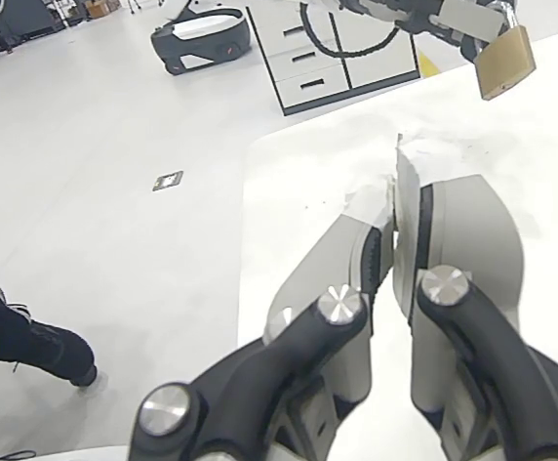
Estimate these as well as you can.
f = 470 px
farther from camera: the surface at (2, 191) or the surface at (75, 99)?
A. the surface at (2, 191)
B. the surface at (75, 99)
B.
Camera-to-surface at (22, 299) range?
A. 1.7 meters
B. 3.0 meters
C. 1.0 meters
A.
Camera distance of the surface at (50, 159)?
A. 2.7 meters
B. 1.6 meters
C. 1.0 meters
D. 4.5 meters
A.
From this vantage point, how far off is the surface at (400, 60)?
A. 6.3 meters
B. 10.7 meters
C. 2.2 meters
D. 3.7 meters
C.
